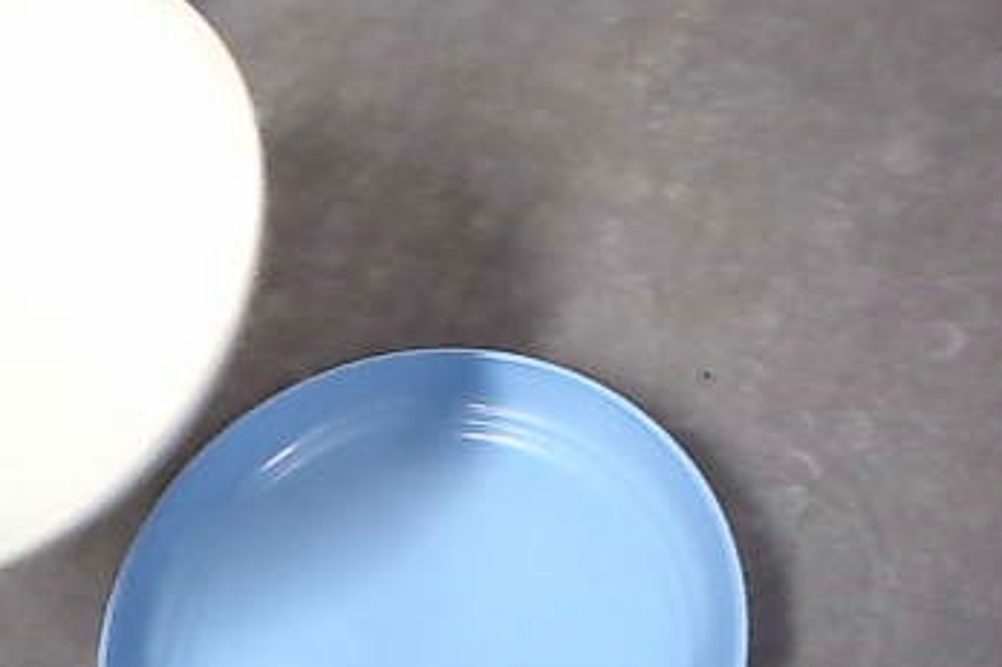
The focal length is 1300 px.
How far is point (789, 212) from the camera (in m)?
0.452
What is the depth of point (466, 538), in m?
0.421
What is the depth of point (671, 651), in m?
0.382
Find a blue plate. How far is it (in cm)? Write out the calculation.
Position in the image: (423, 654)
Edges: (99, 661), (749, 661)
Apparent size = 749 − 99 = 650 px
Real size ≈ 19.7 cm
Distance = focal length × real size / apparent size = 1300 × 19.7 / 650 = 39.4 cm
